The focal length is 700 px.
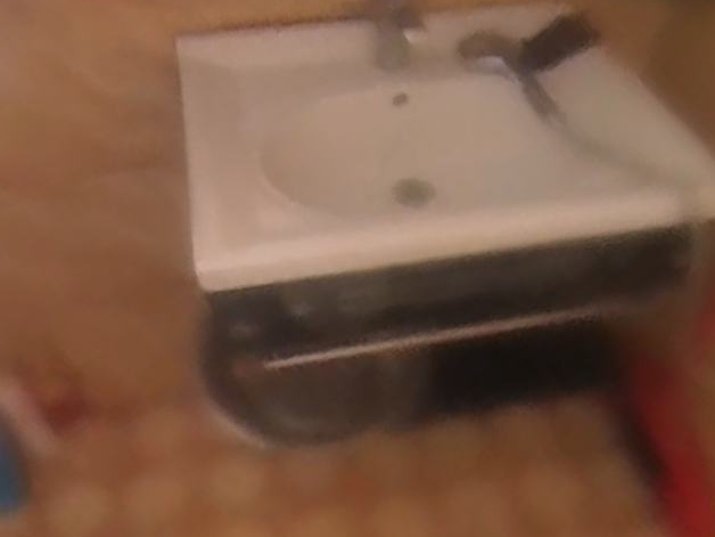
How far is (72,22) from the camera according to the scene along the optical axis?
977mm

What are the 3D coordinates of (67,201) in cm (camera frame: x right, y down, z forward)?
(-51.7, -12.0, 124.9)

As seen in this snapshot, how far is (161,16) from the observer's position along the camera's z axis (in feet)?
3.288

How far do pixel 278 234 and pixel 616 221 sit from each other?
362 millimetres

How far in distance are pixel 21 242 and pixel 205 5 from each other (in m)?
0.563

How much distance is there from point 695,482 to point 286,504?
730 millimetres

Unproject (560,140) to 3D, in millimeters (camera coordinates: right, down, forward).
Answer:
(269, -169, 921)

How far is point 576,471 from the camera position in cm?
133.5

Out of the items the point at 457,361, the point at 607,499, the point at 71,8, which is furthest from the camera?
the point at 607,499

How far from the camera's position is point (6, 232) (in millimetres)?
1238

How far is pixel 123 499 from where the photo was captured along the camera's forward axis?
135.1 centimetres

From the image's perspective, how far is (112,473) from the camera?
1.361 meters

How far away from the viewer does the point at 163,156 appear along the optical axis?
124.8cm

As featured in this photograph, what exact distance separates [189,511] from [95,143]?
2.301 feet

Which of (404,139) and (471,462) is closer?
(404,139)

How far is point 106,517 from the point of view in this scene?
1.341 m

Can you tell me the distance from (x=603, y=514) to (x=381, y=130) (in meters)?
0.813

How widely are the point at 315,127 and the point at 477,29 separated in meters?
0.267

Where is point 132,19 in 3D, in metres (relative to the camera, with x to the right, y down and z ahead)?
(-0.323, -0.357, 0.998)

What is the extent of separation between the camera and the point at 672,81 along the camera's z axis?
1.013m

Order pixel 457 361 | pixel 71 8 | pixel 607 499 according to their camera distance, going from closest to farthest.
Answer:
pixel 71 8 < pixel 457 361 < pixel 607 499

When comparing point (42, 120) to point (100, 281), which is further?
point (100, 281)

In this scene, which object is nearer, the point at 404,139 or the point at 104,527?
the point at 404,139
